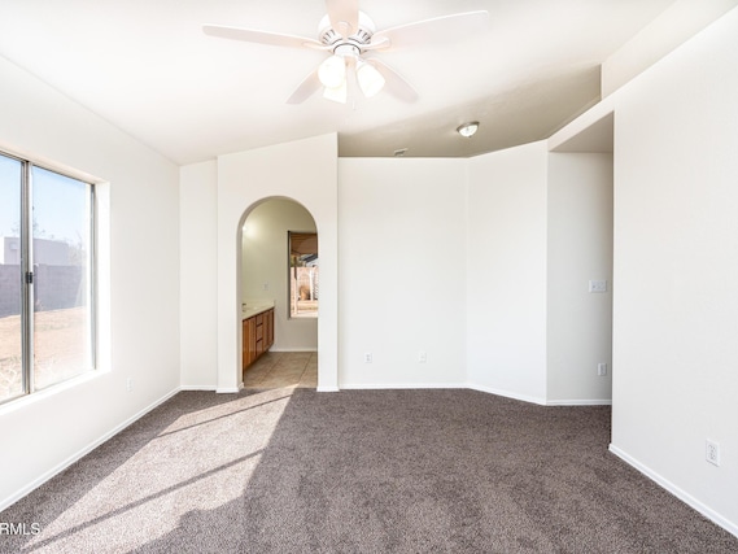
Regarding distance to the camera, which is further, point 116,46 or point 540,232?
point 540,232

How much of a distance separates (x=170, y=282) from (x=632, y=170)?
424cm

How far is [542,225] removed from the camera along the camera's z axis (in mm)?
3364

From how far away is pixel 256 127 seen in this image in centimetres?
320

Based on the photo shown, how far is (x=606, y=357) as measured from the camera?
3.39m

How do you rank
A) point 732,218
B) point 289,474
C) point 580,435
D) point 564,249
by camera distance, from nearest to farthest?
point 732,218, point 289,474, point 580,435, point 564,249

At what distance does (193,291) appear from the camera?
3.83 metres

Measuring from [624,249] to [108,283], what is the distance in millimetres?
3970

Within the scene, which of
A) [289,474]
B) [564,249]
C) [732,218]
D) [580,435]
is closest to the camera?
[732,218]

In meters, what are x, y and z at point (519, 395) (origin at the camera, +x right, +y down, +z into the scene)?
(1.58, 1.24, 3.56)

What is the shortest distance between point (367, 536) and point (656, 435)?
1.89 meters

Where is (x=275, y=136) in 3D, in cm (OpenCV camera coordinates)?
(-98, -147, 349)

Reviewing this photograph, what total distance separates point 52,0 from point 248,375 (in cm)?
387

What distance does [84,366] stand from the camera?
262 cm

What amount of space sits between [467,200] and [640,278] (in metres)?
1.99

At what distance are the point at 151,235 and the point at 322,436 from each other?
8.26 feet

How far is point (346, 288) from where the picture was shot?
3.88m

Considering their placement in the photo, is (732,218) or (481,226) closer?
(732,218)

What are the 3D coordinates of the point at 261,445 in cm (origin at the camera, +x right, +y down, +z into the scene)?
(-83, 129, 255)

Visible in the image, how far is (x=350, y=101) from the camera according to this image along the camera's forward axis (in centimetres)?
310

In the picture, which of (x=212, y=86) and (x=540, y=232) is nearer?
(x=212, y=86)

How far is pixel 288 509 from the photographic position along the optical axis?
72.5 inches

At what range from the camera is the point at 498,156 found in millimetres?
3651
